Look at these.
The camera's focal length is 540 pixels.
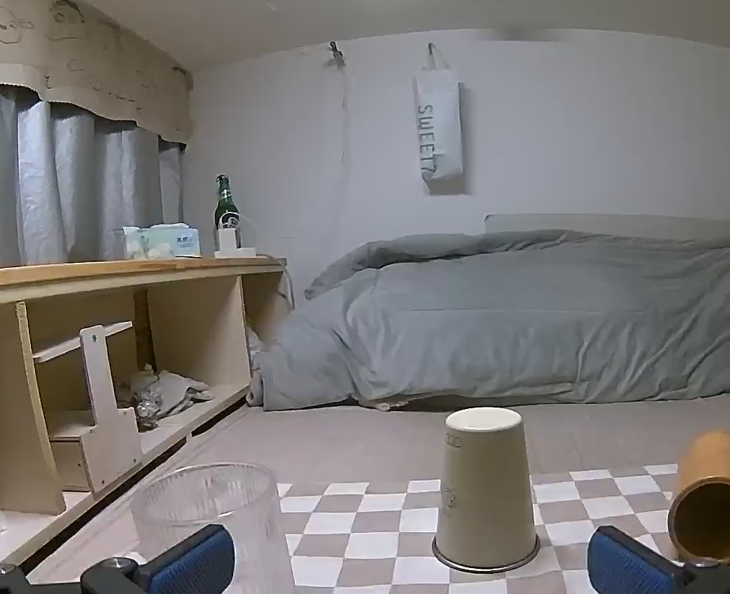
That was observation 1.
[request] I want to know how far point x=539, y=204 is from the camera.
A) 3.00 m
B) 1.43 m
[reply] B)
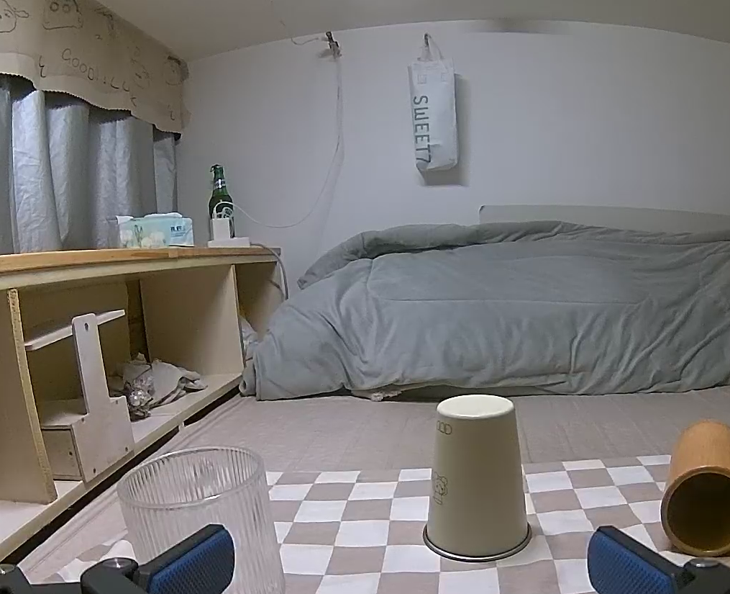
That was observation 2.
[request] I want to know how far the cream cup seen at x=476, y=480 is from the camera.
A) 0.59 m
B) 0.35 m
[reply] B)
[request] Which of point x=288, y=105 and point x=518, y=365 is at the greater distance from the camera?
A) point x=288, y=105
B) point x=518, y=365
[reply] A)
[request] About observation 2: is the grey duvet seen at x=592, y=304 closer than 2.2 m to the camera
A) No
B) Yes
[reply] B)
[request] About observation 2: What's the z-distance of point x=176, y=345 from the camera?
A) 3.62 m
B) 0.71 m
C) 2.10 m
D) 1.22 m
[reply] D)
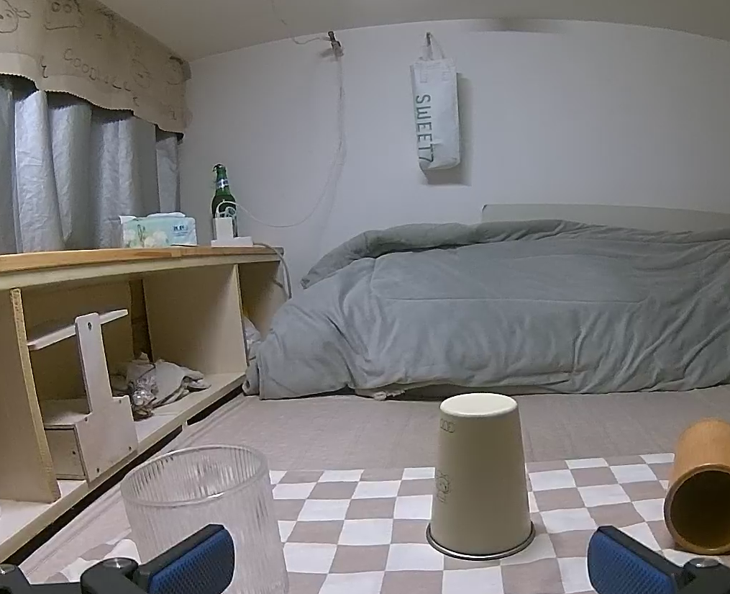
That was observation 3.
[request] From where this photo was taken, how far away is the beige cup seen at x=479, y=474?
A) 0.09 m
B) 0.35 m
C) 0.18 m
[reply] B)
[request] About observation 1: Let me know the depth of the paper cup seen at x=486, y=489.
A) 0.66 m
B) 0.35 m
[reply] B)
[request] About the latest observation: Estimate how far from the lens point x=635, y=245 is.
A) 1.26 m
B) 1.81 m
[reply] A)
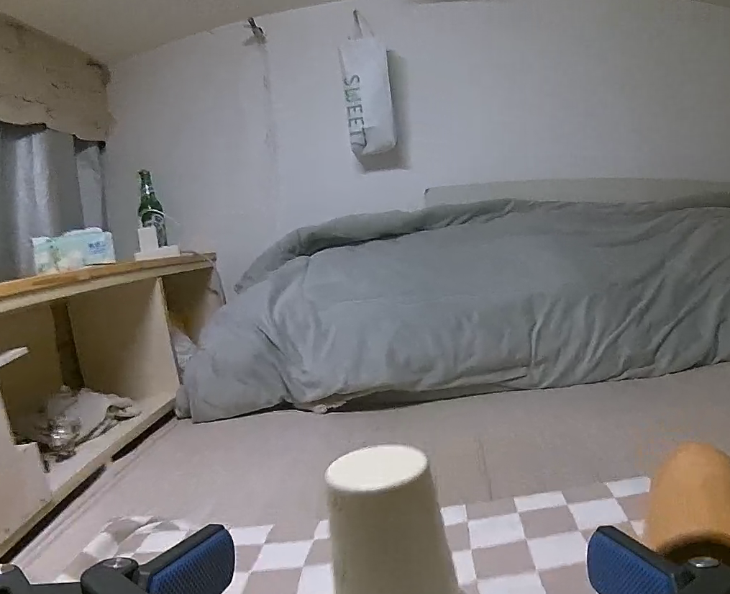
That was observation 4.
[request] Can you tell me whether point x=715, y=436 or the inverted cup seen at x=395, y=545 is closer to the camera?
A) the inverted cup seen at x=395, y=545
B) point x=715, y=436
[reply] A)
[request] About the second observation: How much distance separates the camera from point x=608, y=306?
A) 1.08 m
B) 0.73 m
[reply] A)
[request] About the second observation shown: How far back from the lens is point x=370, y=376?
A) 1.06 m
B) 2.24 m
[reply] A)
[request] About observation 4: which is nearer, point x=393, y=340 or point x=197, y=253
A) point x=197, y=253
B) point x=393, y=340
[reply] B)
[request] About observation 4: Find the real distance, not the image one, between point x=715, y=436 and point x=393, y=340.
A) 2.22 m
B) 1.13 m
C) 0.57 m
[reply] C)
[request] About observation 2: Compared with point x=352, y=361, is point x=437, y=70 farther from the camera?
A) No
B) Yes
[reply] B)
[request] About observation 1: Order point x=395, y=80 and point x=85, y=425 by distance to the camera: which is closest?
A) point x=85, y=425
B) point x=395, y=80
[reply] A)
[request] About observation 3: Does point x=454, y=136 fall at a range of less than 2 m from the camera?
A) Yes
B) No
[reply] A)
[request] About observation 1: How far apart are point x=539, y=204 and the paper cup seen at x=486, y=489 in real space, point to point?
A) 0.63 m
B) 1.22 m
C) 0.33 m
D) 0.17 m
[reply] B)
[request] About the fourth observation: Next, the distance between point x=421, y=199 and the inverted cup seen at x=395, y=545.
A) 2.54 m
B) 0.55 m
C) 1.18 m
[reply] C)
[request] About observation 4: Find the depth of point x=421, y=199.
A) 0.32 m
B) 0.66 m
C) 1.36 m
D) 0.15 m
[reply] C)
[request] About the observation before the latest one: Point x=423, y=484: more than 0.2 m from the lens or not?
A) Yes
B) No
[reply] A)
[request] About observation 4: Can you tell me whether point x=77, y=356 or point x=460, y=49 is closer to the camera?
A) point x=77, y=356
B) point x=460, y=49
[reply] A)
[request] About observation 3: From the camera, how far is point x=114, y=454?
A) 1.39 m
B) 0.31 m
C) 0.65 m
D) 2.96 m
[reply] C)
